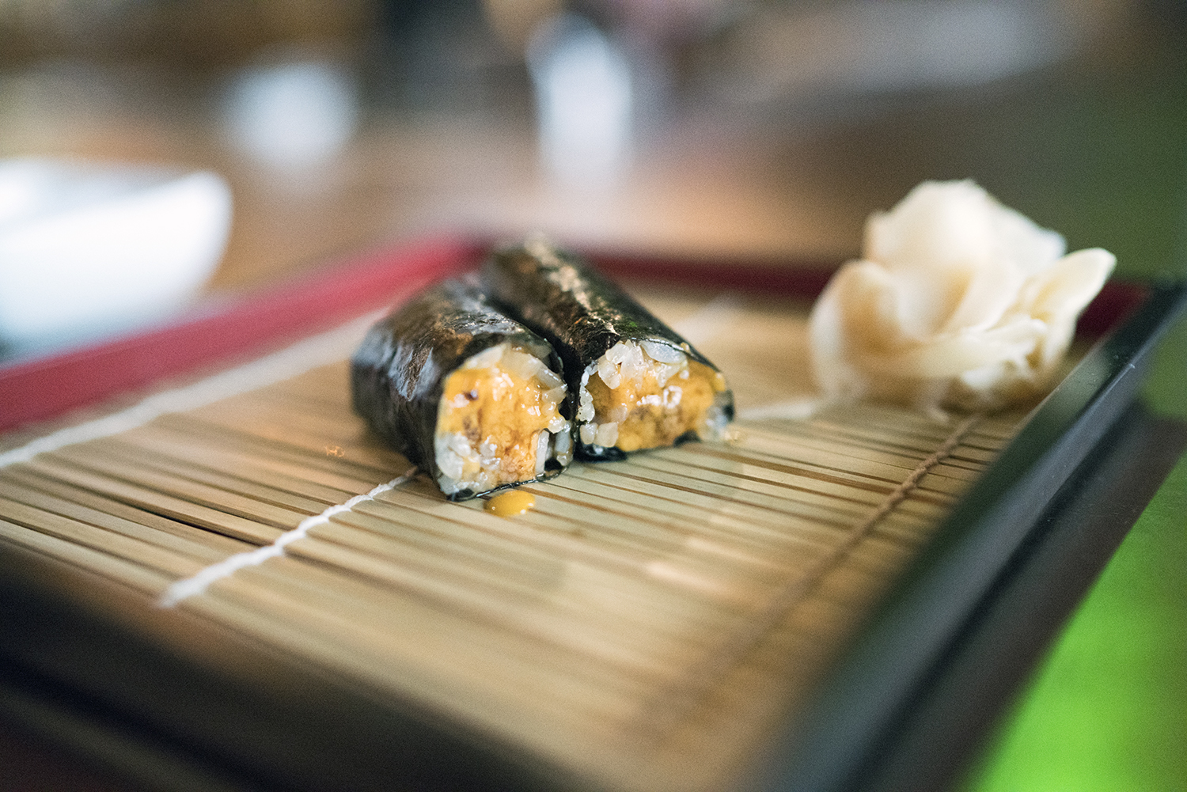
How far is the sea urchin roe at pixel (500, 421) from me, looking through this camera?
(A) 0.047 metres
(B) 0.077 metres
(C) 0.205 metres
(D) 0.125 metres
(C)
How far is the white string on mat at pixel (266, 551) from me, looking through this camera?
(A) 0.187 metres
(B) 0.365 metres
(A)
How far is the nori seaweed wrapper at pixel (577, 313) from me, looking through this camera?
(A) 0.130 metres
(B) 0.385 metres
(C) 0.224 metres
(C)
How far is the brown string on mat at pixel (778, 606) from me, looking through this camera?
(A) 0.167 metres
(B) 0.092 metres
(A)
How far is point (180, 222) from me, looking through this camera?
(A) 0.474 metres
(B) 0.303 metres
(B)
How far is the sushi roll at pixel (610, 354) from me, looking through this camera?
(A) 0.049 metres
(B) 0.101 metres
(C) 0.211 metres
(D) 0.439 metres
(C)
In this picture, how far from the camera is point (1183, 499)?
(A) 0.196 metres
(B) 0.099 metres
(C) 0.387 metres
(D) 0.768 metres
(A)
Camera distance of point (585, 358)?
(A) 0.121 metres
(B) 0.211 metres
(B)
